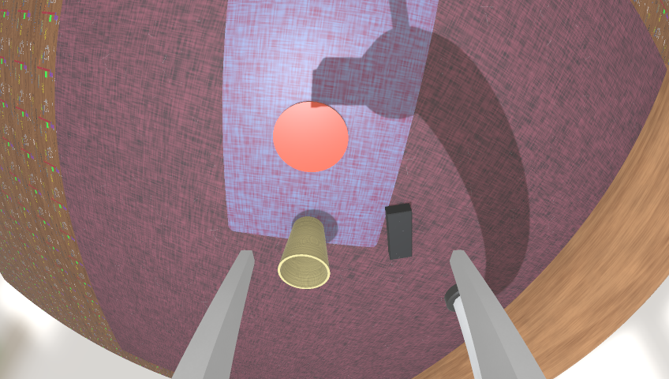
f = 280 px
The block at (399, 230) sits 38.9 cm from the camera.
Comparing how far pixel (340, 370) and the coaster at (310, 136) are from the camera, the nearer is the coaster at (310, 136).
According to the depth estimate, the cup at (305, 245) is 33.8 cm from the camera.
